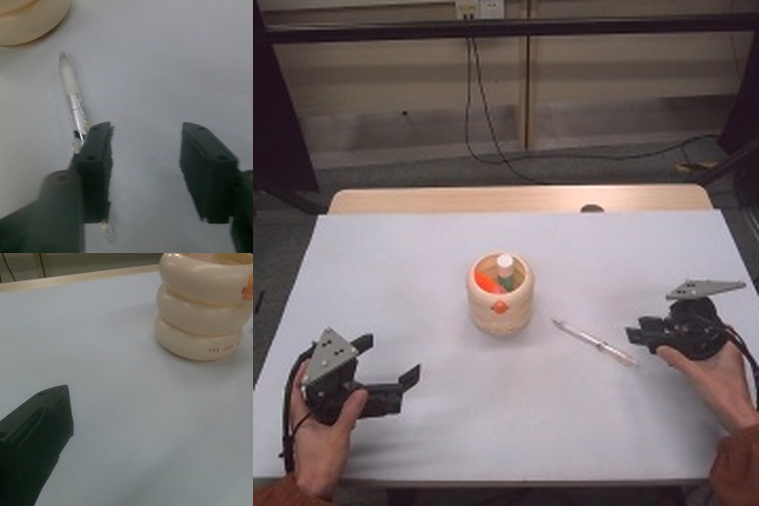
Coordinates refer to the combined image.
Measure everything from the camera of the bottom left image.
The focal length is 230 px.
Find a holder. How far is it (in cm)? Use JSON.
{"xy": [202, 305], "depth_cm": 21.0}
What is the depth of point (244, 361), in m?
0.260
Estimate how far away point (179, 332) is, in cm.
23.5
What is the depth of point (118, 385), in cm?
21.7
